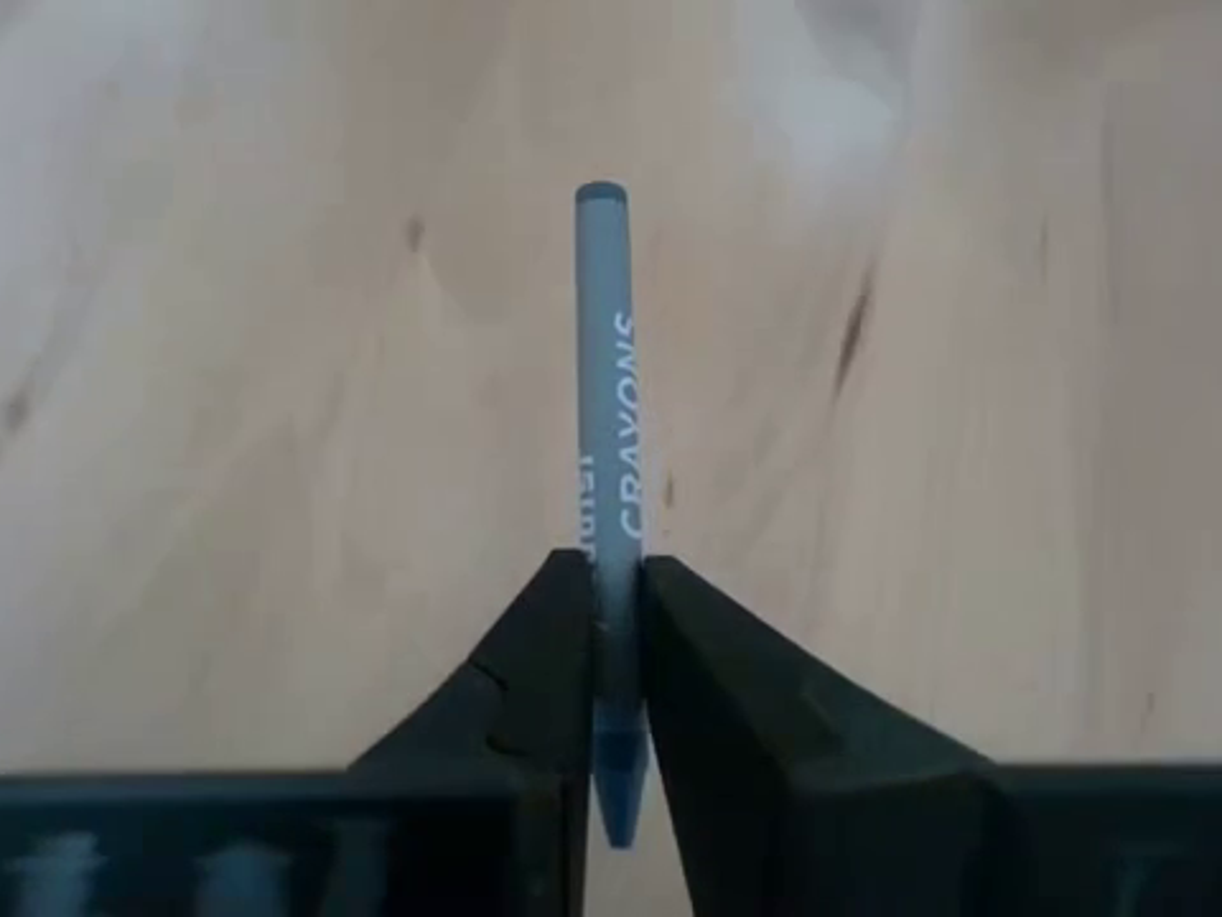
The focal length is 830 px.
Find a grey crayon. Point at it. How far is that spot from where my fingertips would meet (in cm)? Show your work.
Where the fingertips would meet: at (634, 595), depth ≈ 10.9 cm
Grey crayon: at (602, 360), depth ≈ 10.7 cm
Ahead = object depth − fingertip depth = 10.7 − 10.9 = -0.2 cm
Right of the fingertips ≈ -0.4 cm
Down from the fingertips ≈ -3.1 cm
Straight-line distance = √(ahead² + right² + down²) = √((-0.2)² + (-0.4)² + (-3.1)²) = 3.1 cm
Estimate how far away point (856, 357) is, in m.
0.160
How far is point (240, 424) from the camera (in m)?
0.144
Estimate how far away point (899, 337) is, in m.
0.163
